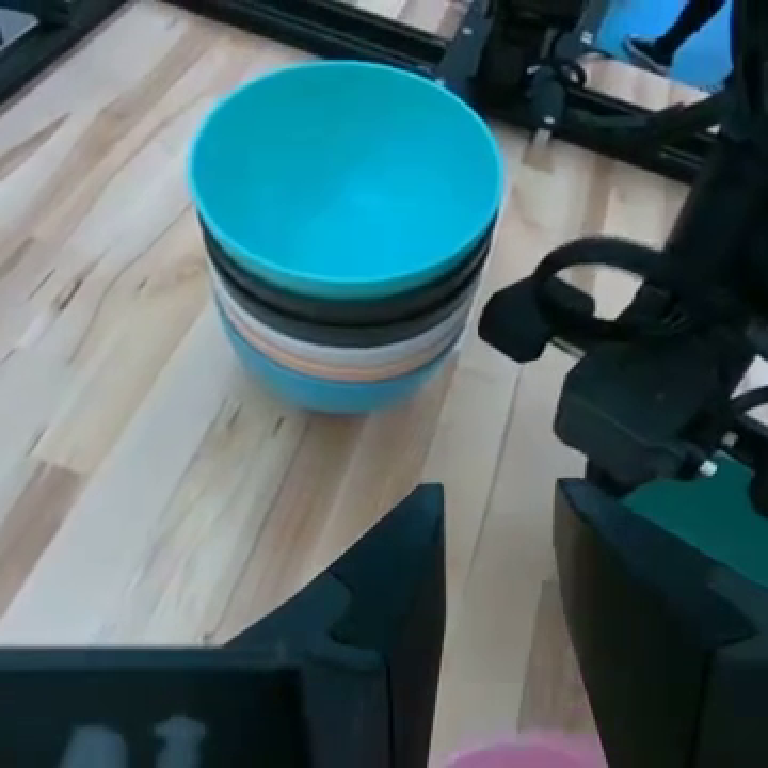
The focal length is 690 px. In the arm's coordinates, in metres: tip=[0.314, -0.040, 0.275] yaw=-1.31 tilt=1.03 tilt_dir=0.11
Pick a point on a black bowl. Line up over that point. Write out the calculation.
Black bowl: pixel (353, 312)
Where the gripper would land: below the picture
Gap right in the picture ≈ -0.016 m
Gap up in the picture ≈ 0.165 m
Picture right, in the arm's axes = (cos(yaw), sin(yaw)) = (cos(-1.31), sin(-1.31)) = (0.258, -0.966)
Picture up, in the arm's axes = (-sin(yaw), cos(yaw)) = (0.966, 0.258)
Move = gap right × picture right + gap up × picture up = -0.016 × (0.258, -0.966) + 0.165 × (0.966, 0.258) = (0.155, 0.058) m
Target = tip + move = (0.314, -0.040) + (0.155, 0.058) = (0.469, 0.018) m
Distance to move = √(0.155² + 0.058²) = 0.165 m
Lined up before moving (within 0.02 m)? 0.165 ≥ 0.02, so no
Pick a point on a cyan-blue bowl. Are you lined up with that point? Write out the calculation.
Cyan-blue bowl: pixel (344, 156)
Where the gripper would land: below the picture
Gap right in the picture ≈ -0.029 m
Gap up in the picture ≈ 0.278 m
Picture right, in the arm's axes = (cos(yaw), sin(yaw)) = (cos(-1.31), sin(-1.31)) = (0.258, -0.966)
Picture up, in the arm's axes = (-sin(yaw), cos(yaw)) = (0.966, 0.258)
Move = gap right × picture right + gap up × picture up = -0.029 × (0.258, -0.966) + 0.278 × (0.966, 0.258) = (0.261, 0.100) m
Target = tip + move = (0.314, -0.040) + (0.261, 0.100) = (0.575, 0.060) m
Distance to move = √(0.261² + 0.100²) = 0.280 m
Lined up (within 0.02 m)? 0.280 ≥ 0.02, so no
